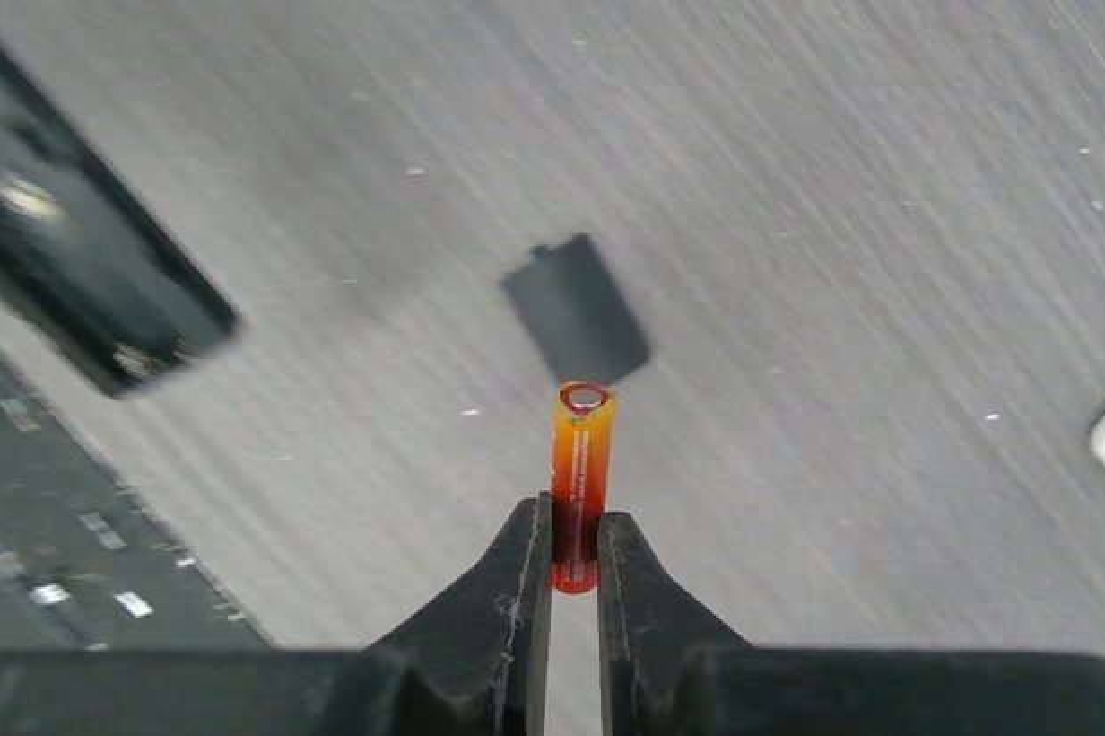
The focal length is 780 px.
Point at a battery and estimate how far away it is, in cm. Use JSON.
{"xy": [580, 447], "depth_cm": 13.2}
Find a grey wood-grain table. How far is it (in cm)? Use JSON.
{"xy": [903, 162], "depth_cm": 30.0}
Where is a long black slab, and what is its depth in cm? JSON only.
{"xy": [42, 216], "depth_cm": 14.7}
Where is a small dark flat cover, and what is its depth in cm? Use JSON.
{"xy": [576, 311], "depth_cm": 30.1}
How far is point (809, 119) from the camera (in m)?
0.30
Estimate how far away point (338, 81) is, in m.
0.29
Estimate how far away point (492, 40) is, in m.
0.29
